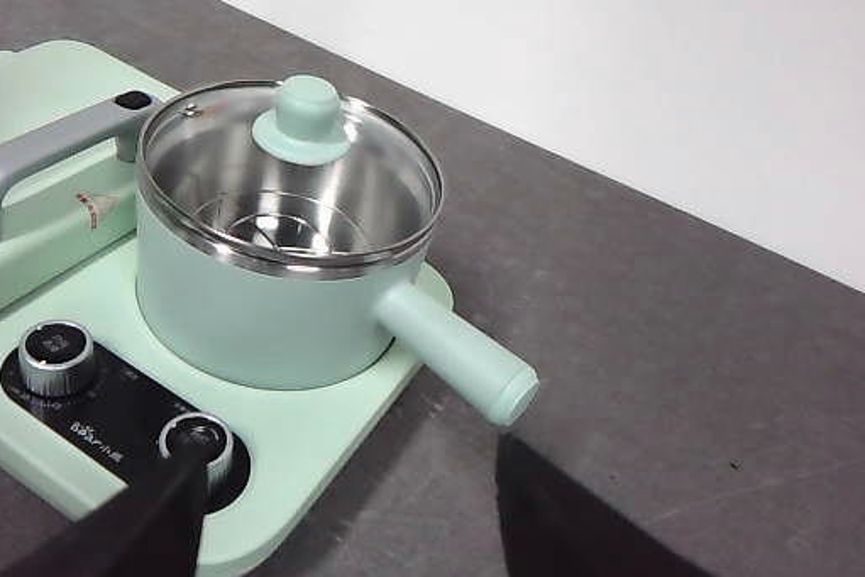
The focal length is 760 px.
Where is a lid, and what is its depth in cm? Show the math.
Position in the image: (300, 156)
Endpoints: (139, 177), (440, 177)
Size in the image = 440 - 139 = 301 px
Physical size ≈ 15.3 cm
Depth = focal length · physical size / size in the image = 760 · 15.3 / 301 = 38.6 cm
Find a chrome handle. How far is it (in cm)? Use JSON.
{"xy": [7, 163], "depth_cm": 37.2}
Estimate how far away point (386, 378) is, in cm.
41.6
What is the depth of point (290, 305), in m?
0.353
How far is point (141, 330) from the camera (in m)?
0.404
